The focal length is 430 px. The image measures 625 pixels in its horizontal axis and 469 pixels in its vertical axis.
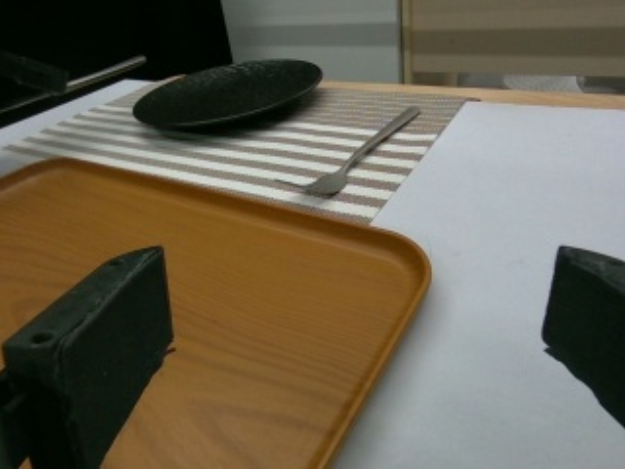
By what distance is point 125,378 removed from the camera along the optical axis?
76mm

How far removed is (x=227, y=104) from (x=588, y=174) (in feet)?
1.161

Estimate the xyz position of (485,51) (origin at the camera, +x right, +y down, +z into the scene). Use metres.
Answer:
(0.540, -0.571, 1.312)

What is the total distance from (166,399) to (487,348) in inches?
5.27

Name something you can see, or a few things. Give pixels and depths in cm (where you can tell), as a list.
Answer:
- cutlery (104, 69)
- plate (227, 90): 50.0 cm
- wooden tray (198, 255): 25.3 cm

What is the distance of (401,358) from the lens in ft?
0.584

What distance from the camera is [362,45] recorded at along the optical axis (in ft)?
4.822

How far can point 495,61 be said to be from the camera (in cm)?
131.5

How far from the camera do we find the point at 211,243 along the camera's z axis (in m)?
0.261

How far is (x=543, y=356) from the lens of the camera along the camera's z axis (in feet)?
0.554

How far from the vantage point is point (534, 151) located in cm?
30.3

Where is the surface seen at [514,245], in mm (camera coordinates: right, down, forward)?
(108, 6, 226)

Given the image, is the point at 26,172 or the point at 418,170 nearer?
the point at 418,170

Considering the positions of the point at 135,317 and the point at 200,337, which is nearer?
the point at 135,317

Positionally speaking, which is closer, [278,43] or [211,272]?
[211,272]

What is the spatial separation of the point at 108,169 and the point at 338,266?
238 mm

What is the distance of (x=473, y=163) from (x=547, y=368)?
173mm

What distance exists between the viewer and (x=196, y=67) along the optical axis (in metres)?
1.486
